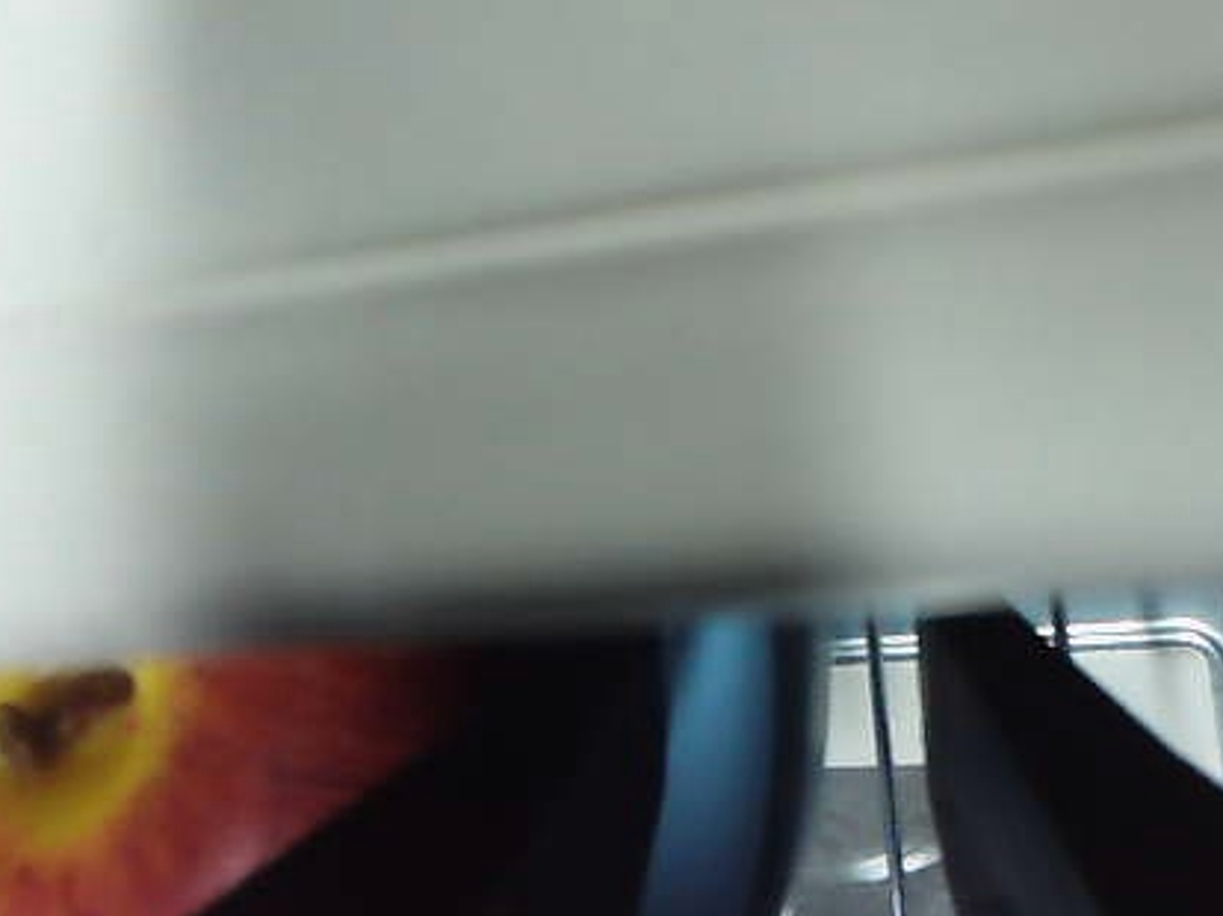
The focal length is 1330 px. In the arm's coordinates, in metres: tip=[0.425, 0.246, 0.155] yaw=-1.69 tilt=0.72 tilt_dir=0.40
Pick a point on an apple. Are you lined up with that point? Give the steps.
Apple: at (28, 814)
Where the gripper would land if it went straight down: (799, 596)
Gap right in the picture ≈ -0.054 m
Gap up in the picture ≈ -0.019 m
Picture right, in the arm's axes = (cos(yaw), sin(yaw)) = (cos(-1.69), sin(-1.69)) = (-0.119, -0.993)
Picture up, in the arm's axes = (-sin(yaw), cos(yaw)) = (0.993, -0.119)
Move = gap right * picture right + gap up * picture up = -0.054 * (-0.119, -0.993) + (-0.019) * (0.993, -0.119) = (-0.012, 0.056) m
Goal = tip + move = (0.425, 0.246) + (-0.012, 0.056) = (0.413, 0.302) m
Distance to move = sqrt((-0.012)^2 + 0.056^2) = 0.057 m
Lined up (within 0.02 m)? 0.057 >= 0.02, so no
